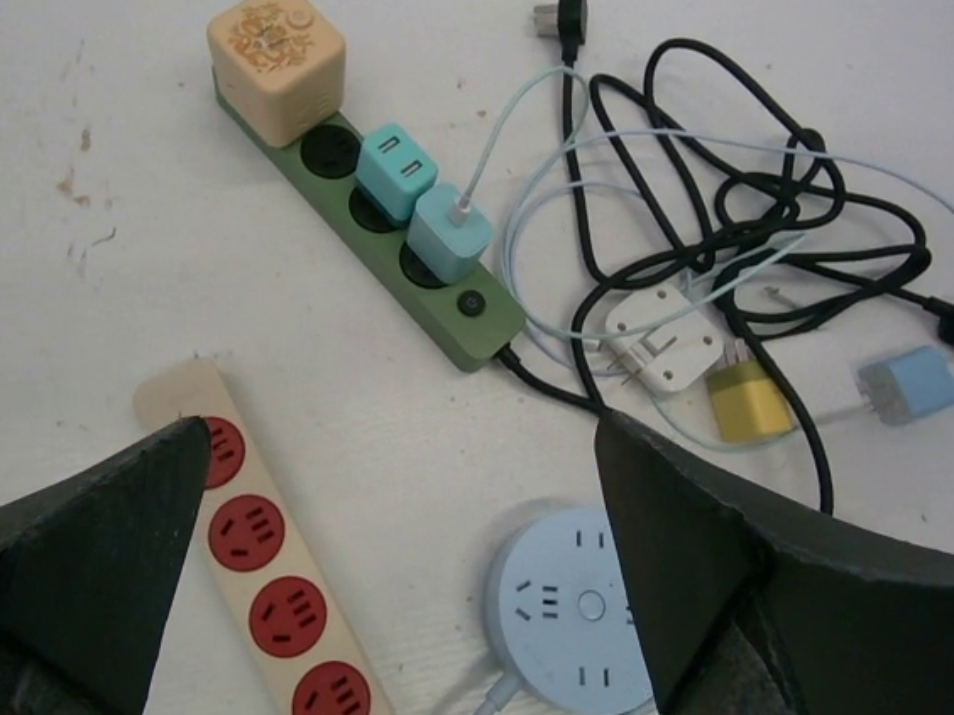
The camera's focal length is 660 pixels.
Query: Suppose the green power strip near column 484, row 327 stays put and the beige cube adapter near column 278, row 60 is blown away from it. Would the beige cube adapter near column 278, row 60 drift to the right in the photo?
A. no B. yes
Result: A
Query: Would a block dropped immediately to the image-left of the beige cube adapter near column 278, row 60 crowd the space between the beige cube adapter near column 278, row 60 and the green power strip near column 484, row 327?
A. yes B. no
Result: B
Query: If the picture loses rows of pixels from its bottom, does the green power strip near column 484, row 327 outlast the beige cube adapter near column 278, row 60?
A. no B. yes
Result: A
